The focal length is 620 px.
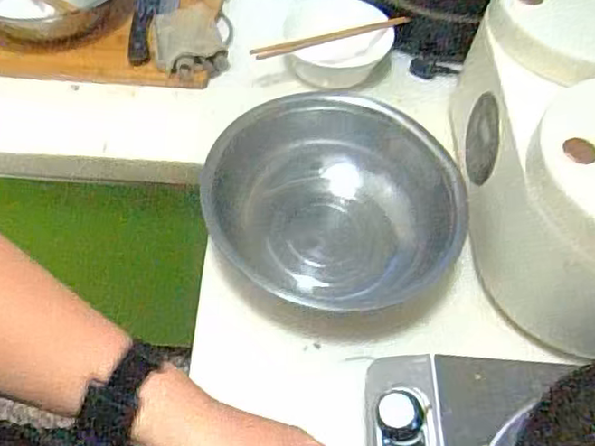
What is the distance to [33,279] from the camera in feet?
1.269

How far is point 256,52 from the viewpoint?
0.894 meters

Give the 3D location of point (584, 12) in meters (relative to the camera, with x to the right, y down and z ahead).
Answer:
(0.315, -0.234, 0.701)

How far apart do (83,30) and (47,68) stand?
0.272 feet

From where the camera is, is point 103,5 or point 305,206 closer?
point 305,206

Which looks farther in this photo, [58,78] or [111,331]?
[58,78]

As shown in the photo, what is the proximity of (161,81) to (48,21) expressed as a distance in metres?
0.196

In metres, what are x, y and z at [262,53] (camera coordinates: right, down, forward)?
(-0.051, -0.247, 0.891)

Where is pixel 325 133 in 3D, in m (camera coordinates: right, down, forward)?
(0.036, -0.115, 0.793)

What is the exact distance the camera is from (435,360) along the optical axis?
0.601m

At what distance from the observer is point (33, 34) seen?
3.011 feet

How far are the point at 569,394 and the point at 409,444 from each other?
0.138m

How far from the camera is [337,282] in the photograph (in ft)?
2.471

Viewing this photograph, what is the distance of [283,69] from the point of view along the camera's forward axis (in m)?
0.920

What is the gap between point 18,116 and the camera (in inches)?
34.39

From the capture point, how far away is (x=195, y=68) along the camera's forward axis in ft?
3.001

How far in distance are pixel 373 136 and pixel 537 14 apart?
0.738 ft

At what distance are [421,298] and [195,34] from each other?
52.7 cm

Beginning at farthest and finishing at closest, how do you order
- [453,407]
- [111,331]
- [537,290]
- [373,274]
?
1. [373,274]
2. [537,290]
3. [453,407]
4. [111,331]

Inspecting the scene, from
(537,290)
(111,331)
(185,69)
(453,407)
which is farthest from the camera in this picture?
(185,69)

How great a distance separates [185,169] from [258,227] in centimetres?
15.0

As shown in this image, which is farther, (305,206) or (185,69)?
(185,69)

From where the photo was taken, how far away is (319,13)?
990 mm
